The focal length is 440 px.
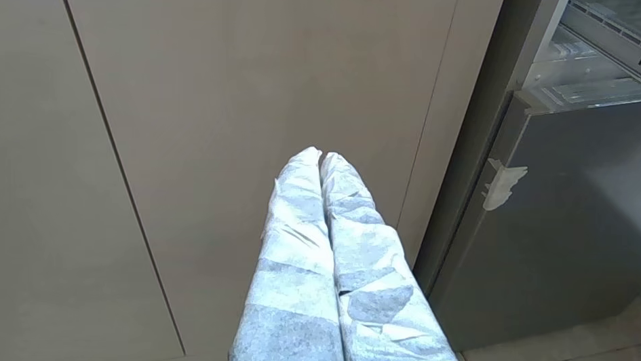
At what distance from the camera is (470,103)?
0.852 m

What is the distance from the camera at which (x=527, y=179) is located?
0.838 meters

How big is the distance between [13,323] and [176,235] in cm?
41.3

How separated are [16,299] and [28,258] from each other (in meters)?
0.132

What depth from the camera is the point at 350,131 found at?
0.754 meters

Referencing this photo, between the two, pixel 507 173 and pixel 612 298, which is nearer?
pixel 507 173

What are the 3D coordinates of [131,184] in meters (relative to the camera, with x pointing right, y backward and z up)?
(-0.308, -0.694, -0.007)

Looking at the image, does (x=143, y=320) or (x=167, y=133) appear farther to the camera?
(x=143, y=320)

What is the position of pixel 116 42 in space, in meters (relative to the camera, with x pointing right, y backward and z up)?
(-0.259, -0.541, 0.175)

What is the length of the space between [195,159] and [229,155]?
5.6 centimetres

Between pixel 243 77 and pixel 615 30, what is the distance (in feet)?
1.612

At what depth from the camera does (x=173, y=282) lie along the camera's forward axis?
2.888 ft

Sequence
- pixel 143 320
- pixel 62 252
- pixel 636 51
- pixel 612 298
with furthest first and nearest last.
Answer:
pixel 612 298 > pixel 143 320 > pixel 62 252 > pixel 636 51

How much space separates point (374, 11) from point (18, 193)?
23.63 inches

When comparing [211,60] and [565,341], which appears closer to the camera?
[211,60]

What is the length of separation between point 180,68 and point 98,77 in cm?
10.9

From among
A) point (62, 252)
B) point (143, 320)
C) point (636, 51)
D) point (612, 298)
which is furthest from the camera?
point (612, 298)

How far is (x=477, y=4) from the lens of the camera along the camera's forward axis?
67.3 cm

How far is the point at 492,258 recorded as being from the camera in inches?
39.19

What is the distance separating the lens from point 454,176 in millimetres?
936

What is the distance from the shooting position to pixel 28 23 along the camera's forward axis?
1.623 ft

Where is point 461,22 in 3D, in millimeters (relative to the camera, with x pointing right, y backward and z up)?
(208, -683, 236)

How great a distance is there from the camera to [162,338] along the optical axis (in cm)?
100.7
